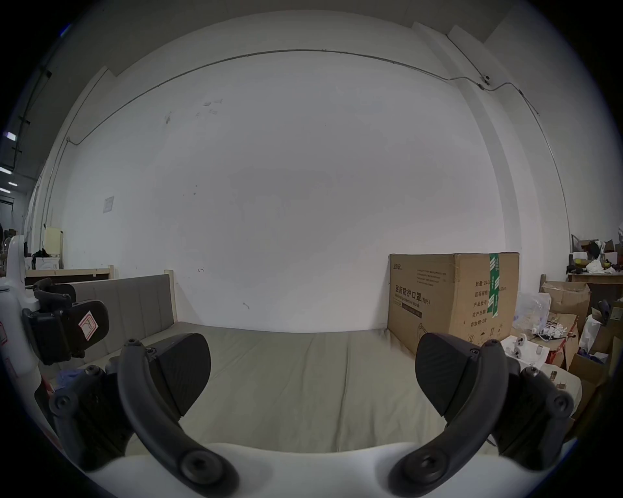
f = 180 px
What's the distance from my viewpoint to the spot at pixel (395,147) in cm? Just the number.

113.6

how far is the spot at pixel (433,155) from the spot at pixel (190,184) in real life
I need it in cm. Just the number.

188.2

camera to the spot at pixel (433,155) distance pls
I need it in cm. Just the number.

112.6

Tell me if the spot at pixel (419,194) is nearer to the camera than 50 cm. (Y/N)

N

